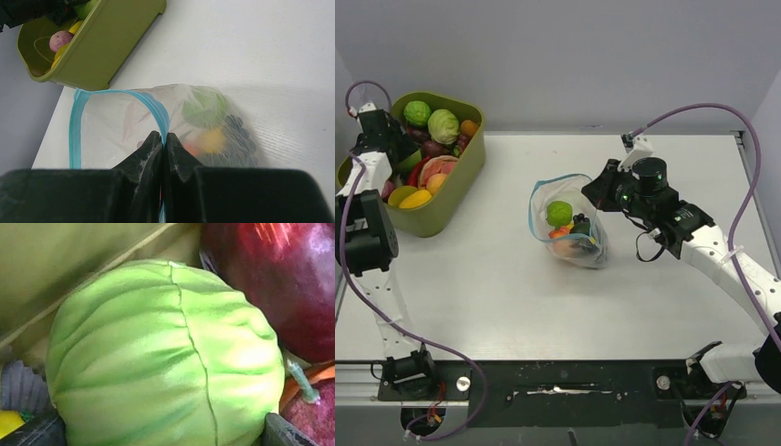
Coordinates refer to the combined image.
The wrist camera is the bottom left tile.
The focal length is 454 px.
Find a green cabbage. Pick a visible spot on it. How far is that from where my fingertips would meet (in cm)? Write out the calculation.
Where the fingertips would meet: at (165, 419), depth ≈ 14.9 cm
Green cabbage: at (165, 373), depth ≈ 11.5 cm
Forward = object depth - fingertip depth = 11.5 - 14.9 = -3.4 cm
Right of the fingertips ≈ 0.1 cm
Down from the fingertips ≈ -1.5 cm
Distance = √(forward² + right² + down²) = √((-3.4)² + 0.1² + (-1.5)²) = 3.7 cm
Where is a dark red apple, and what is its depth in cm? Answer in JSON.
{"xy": [301, 249], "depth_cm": 15.6}
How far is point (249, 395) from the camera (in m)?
0.123
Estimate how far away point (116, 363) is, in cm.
11.7
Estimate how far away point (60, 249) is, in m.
0.120
